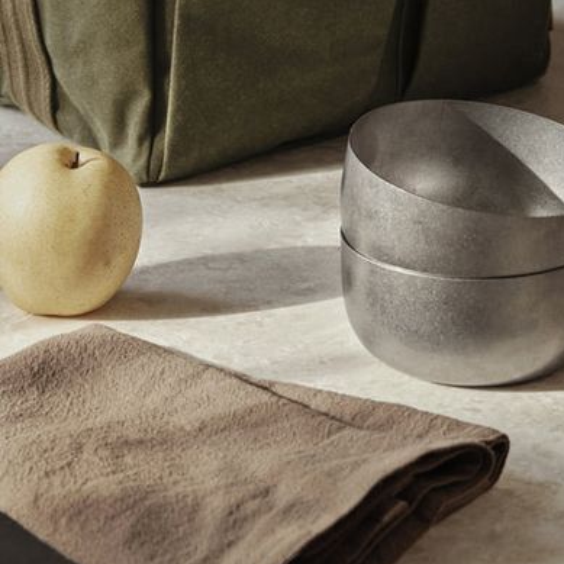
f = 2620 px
* **the stacked metal bowl seen at (474, 239) distance from lens:** 119.1 cm
